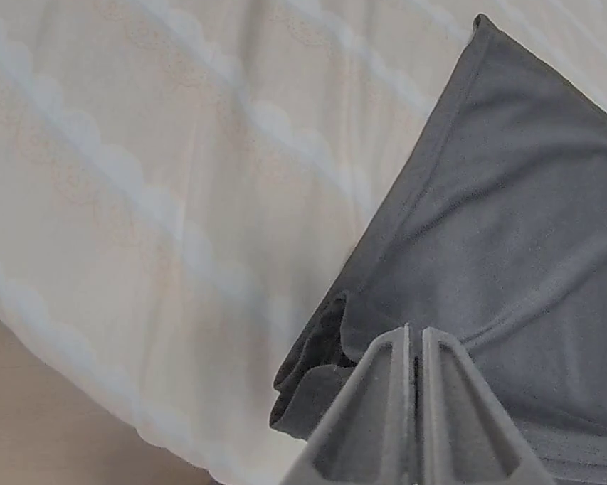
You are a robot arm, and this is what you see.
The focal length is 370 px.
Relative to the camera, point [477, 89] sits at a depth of 0.215 metres.
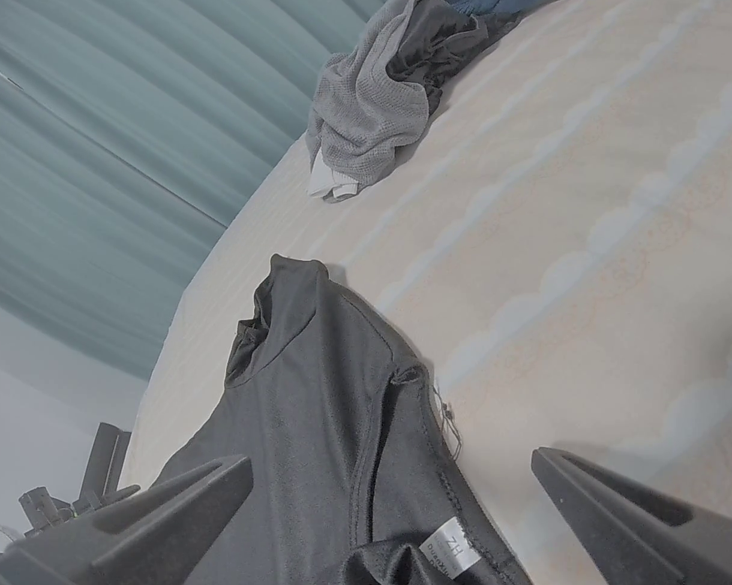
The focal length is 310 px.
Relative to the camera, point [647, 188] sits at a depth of 0.106 metres.
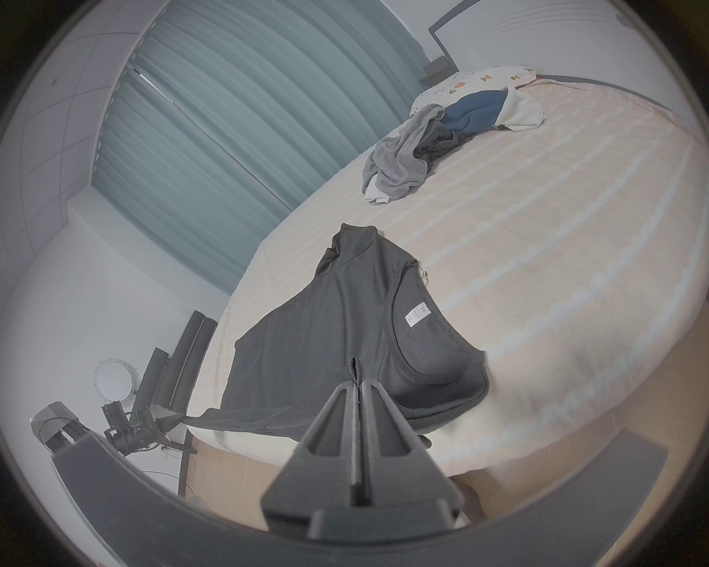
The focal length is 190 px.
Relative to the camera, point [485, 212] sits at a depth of 0.249 metres.
